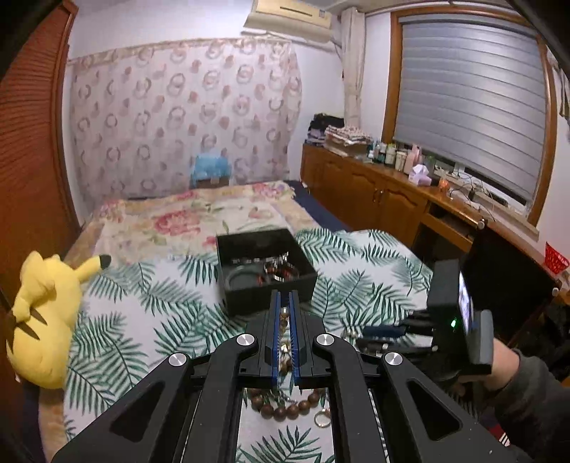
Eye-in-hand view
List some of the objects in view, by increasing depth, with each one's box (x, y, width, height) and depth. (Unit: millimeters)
brown bead bracelet: [247, 388, 78, 33]; 188 mm
silver bracelet: [231, 251, 58, 14]; 351 mm
black box: [217, 229, 100, 87]; 384 mm
wooden cabinet: [376, 180, 51, 68]; 1294 mm
pink bottle: [404, 145, 17, 30]; 1313 mm
blue plastic bag: [191, 152, 40, 35]; 1882 mm

